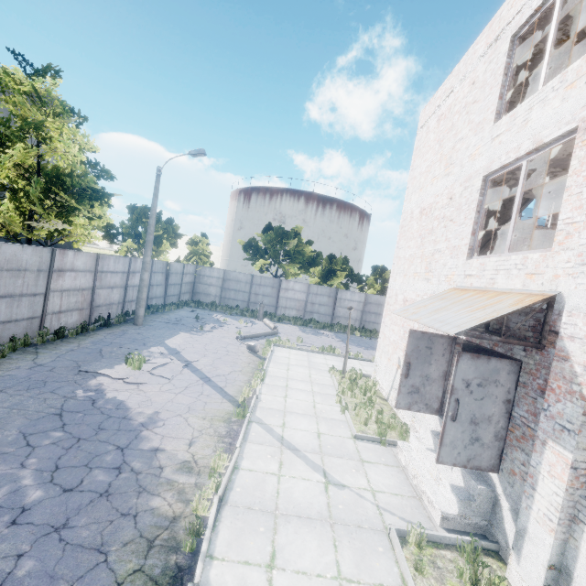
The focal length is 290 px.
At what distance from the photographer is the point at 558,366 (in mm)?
4445

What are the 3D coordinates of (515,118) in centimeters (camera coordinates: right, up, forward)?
(510, 401, 673)

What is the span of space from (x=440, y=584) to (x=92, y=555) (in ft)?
16.7

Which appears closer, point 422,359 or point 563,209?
point 563,209

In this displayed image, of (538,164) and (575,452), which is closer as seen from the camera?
(575,452)

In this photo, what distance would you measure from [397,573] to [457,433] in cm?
244

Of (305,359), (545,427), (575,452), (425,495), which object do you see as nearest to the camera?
(575,452)

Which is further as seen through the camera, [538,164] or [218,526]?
[538,164]

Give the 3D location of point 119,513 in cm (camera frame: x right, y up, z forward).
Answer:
(-280, -356, 473)

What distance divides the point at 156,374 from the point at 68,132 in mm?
12329

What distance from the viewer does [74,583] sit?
366cm

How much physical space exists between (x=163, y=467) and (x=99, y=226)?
75.8ft

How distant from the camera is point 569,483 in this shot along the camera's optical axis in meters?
4.05

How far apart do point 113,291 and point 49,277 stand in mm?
4672

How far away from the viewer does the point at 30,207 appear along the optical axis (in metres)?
13.6

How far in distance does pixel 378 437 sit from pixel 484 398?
3.73 meters

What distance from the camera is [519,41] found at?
7438 mm

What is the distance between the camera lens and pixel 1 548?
3918 millimetres

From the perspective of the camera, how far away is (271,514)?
5.21 meters

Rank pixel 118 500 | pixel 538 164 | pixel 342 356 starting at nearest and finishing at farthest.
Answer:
1. pixel 118 500
2. pixel 538 164
3. pixel 342 356

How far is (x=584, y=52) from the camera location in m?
7.85

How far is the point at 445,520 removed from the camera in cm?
556

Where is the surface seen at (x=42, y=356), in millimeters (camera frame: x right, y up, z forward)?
(-8794, -2235, 10289)
